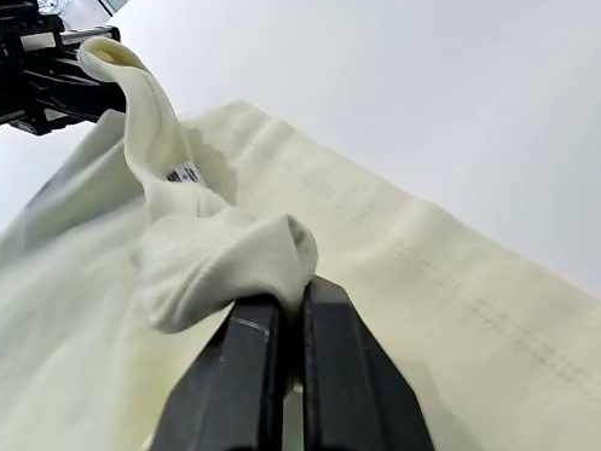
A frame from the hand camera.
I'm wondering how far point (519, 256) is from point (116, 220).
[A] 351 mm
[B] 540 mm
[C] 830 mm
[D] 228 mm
[D]
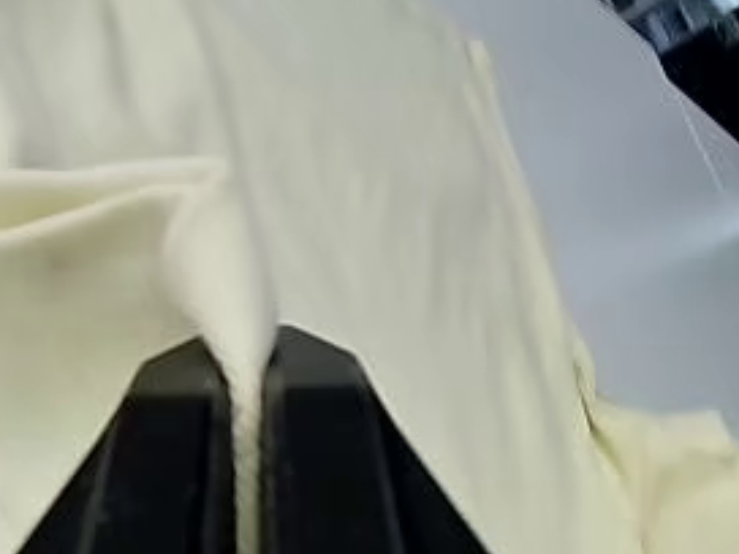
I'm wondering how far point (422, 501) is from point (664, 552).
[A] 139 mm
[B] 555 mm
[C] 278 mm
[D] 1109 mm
[C]
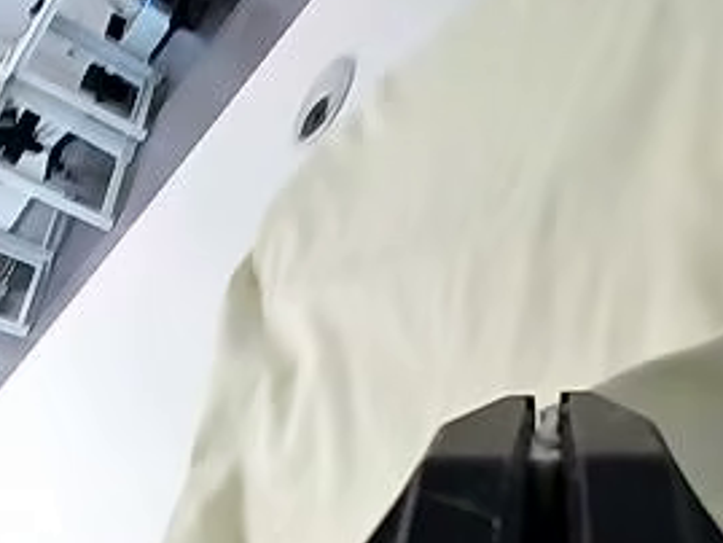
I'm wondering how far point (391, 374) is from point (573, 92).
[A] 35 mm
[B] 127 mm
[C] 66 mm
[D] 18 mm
[B]
